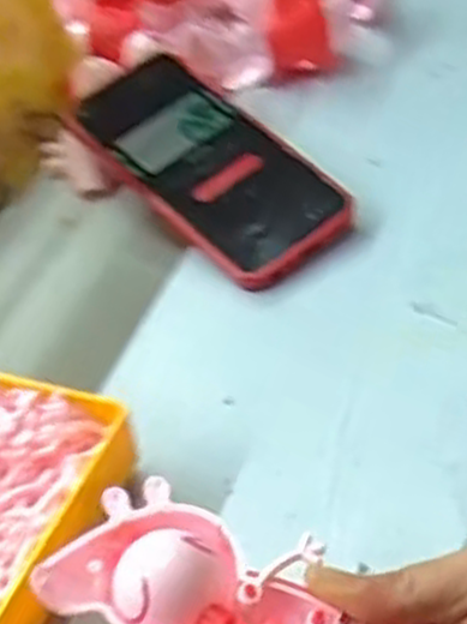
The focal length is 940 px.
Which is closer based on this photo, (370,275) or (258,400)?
(258,400)

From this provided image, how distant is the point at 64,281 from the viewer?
0.535 meters

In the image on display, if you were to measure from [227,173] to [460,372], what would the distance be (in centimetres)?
16.7

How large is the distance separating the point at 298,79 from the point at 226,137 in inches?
4.34

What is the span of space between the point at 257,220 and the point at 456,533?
0.669 ft

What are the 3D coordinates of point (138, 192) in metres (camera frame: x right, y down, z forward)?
(-0.050, -0.063, 0.512)

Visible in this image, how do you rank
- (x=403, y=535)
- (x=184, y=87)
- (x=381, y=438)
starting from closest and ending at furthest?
(x=403, y=535) → (x=381, y=438) → (x=184, y=87)

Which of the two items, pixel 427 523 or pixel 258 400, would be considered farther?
pixel 258 400

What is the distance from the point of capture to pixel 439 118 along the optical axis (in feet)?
1.813

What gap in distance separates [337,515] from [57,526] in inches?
4.35

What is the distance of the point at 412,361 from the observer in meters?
0.428

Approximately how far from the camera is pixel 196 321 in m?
0.459

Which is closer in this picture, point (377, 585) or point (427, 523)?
point (377, 585)

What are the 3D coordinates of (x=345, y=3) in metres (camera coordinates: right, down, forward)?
(0.070, -0.190, 0.602)

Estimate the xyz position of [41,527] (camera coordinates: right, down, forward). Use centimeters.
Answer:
(-7.2, 8.1, 34.9)

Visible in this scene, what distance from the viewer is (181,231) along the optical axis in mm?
489

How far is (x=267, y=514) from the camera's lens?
37.7cm

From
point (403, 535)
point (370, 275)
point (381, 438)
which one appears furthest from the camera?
point (370, 275)

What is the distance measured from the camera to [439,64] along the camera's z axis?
0.596 meters

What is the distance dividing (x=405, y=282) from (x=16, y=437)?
0.204 m

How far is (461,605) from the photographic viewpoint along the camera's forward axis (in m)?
0.278

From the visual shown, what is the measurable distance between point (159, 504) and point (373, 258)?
218mm

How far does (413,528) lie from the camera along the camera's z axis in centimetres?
35.9
